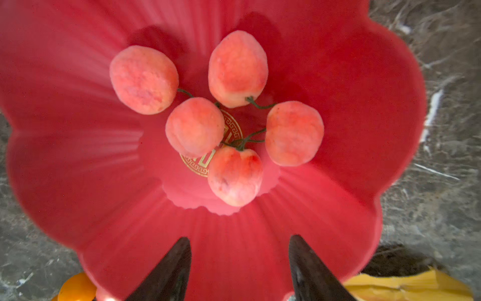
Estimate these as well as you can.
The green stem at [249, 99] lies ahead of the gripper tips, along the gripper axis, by 56 millimetres.
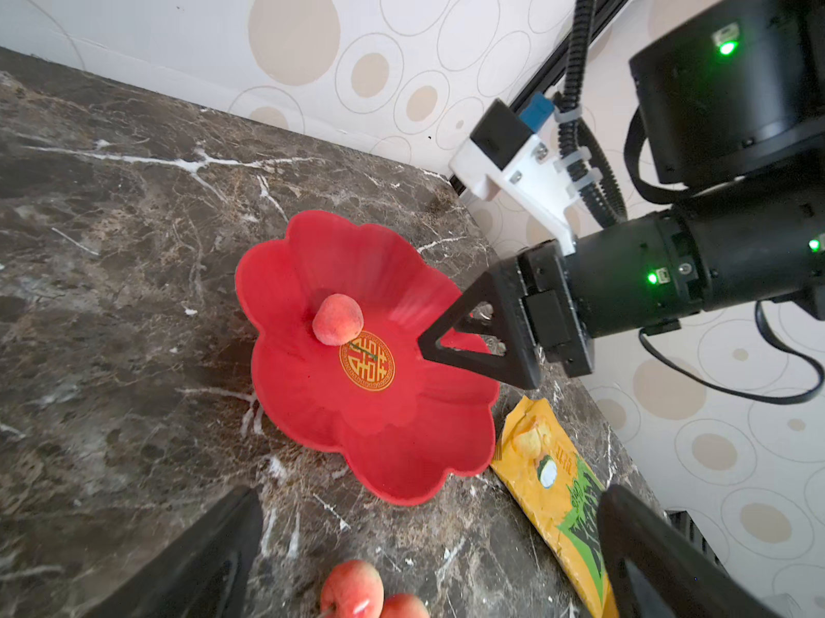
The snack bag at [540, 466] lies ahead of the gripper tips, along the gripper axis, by 199 millimetres.
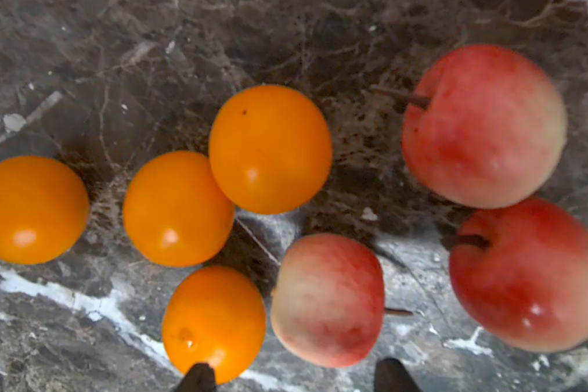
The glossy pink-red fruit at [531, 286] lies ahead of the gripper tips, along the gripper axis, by 6 millimetres.
